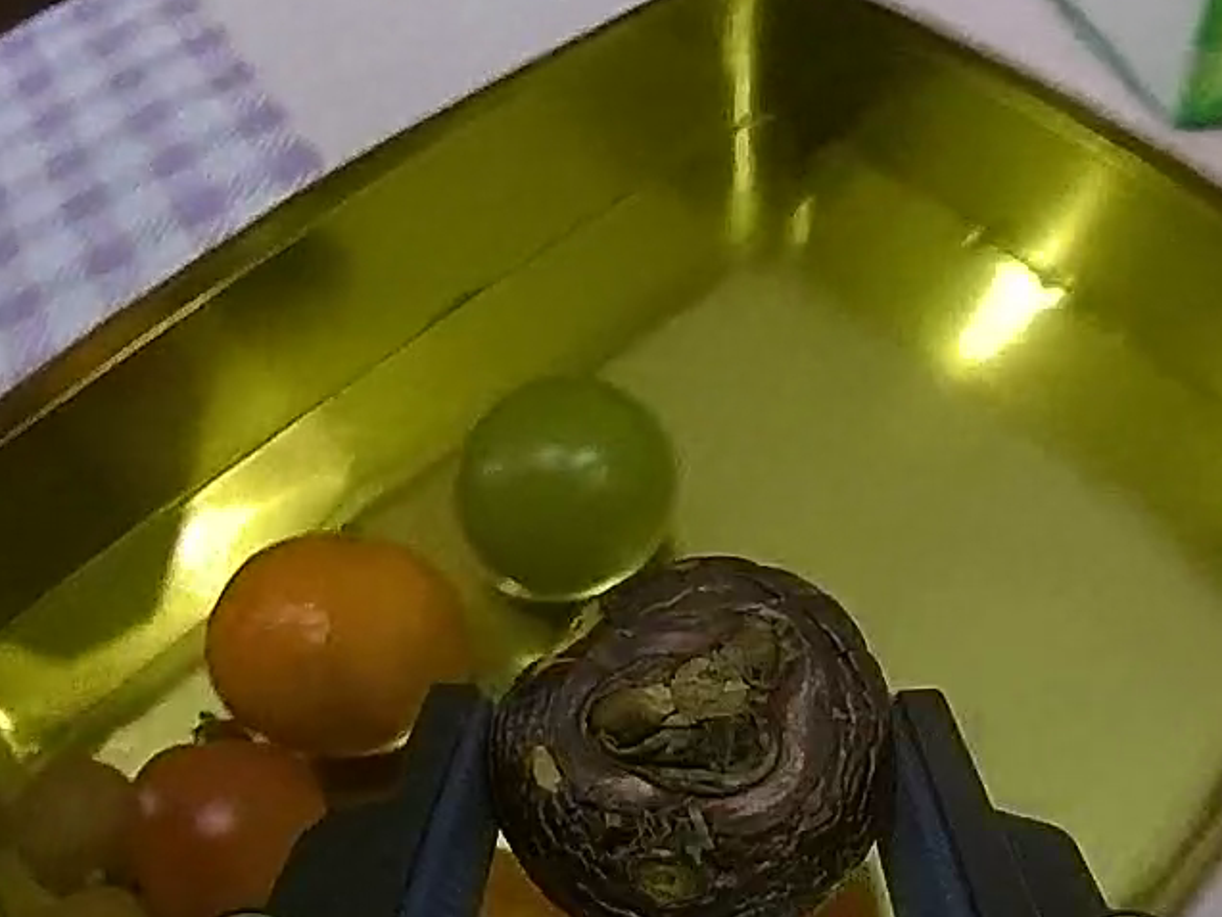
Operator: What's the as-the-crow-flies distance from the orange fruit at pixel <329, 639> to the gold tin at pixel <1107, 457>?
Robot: Around 5.7 inches.
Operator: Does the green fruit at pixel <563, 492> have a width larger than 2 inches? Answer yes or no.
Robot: No.
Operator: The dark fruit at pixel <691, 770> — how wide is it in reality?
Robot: Around 1.5 inches.
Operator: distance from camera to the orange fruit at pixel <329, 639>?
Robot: Around 6.5 inches.
